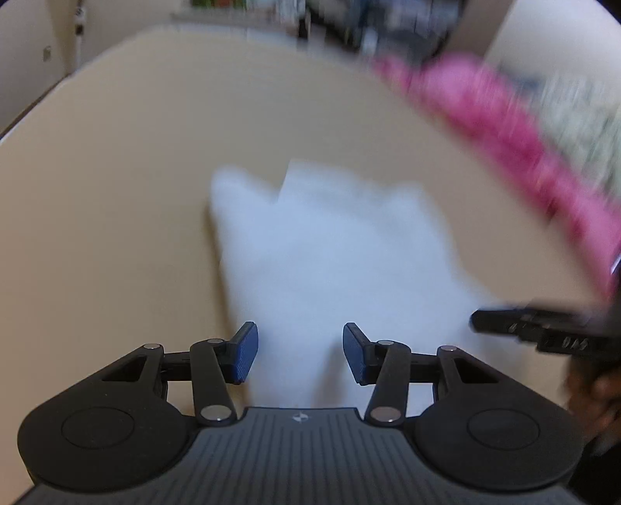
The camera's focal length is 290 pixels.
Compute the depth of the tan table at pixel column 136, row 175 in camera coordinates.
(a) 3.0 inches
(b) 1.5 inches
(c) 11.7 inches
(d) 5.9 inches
c
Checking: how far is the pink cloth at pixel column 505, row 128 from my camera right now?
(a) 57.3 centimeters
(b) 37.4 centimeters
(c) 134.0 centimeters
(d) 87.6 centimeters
d
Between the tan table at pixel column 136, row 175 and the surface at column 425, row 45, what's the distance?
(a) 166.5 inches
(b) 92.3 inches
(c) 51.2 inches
b
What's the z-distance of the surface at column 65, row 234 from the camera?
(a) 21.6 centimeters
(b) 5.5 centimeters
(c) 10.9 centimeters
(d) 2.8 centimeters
a
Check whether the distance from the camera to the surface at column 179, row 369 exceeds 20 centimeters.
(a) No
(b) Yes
a
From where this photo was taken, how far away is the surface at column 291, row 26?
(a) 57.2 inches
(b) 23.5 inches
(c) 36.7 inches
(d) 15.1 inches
a
